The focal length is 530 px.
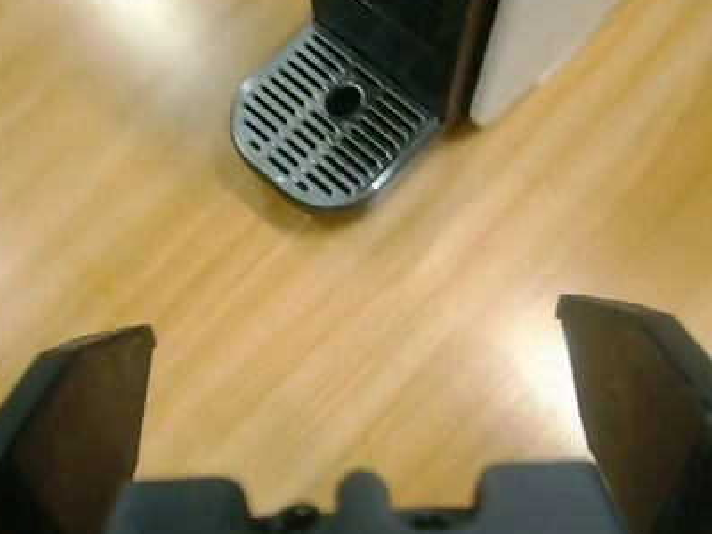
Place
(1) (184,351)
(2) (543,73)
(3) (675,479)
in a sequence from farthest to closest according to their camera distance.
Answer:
(2) (543,73), (1) (184,351), (3) (675,479)

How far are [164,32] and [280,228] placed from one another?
0.132 metres

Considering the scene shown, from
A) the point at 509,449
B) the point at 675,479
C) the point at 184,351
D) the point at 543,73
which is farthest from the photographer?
the point at 543,73

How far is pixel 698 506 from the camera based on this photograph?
2.95 inches

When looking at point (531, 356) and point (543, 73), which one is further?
point (543, 73)

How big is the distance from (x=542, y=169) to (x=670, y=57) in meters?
0.095

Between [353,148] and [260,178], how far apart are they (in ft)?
0.175

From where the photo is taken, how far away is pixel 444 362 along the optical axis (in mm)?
244

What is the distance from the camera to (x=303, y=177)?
253mm

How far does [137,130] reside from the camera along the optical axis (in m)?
0.294

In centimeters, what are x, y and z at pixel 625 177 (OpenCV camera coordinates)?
(13.4, -4.4, 27.5)

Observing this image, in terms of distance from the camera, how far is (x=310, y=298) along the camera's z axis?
0.847 feet

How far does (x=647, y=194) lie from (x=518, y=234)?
6.7 centimetres

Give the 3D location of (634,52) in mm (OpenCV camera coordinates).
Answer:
(146, -110, 301)

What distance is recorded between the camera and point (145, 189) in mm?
282

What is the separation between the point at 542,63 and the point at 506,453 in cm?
18.8

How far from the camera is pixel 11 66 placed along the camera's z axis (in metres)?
0.311

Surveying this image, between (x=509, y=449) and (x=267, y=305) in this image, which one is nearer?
(x=509, y=449)

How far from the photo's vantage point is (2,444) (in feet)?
0.227

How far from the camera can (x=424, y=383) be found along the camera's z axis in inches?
9.49

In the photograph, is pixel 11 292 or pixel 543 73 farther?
pixel 543 73

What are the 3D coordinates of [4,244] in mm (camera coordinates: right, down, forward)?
(-178, -11, 273)

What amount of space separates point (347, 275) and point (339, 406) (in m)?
0.065
